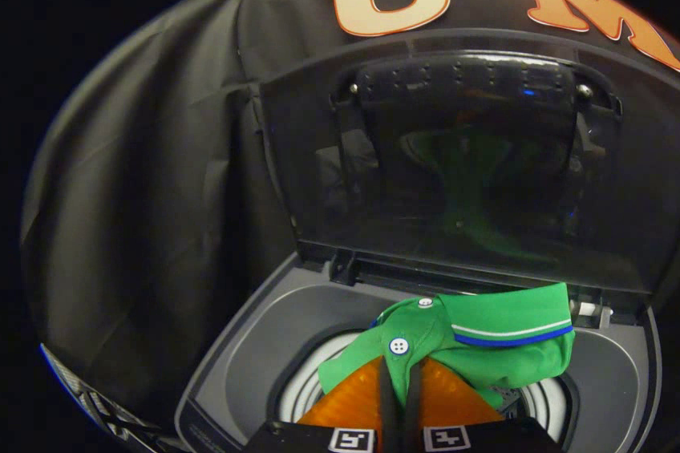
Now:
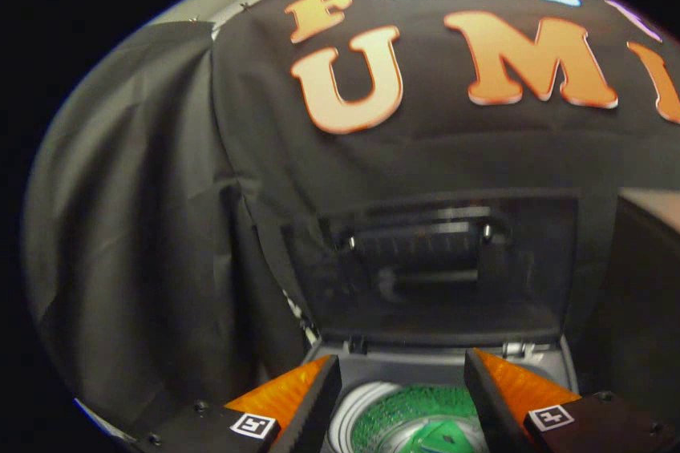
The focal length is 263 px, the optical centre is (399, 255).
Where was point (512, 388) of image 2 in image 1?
on the gripper
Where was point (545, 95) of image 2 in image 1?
[614, 38]
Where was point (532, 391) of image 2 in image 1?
on the gripper
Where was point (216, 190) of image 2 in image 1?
[223, 94]
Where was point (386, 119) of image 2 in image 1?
[426, 24]
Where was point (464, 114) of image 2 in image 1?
[522, 26]
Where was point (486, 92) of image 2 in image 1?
[547, 17]
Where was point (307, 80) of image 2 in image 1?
out of view
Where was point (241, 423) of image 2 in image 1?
on the gripper
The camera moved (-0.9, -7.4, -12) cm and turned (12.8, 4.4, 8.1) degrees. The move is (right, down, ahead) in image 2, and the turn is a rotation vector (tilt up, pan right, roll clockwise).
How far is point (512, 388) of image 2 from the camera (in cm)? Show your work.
In image 1: it moves with the camera, so can't triangulate
Estimated depth ~ 9.8 cm
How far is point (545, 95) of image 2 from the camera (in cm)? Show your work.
In image 1: (614, 38)
Lens distortion: too large to triangulate
Estimated depth ~ 38.3 cm
